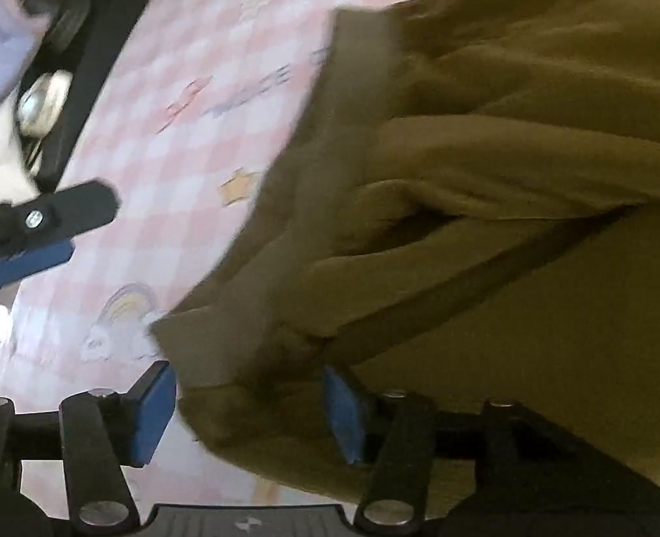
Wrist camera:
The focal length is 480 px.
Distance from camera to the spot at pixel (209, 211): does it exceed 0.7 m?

Nope

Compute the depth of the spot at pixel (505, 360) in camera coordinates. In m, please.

~0.161 m

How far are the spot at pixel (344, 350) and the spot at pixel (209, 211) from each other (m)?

~0.160 m

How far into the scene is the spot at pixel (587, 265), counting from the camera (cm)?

~16.0 cm

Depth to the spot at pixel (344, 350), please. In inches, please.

~7.0 in

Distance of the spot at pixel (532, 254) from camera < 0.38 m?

Yep

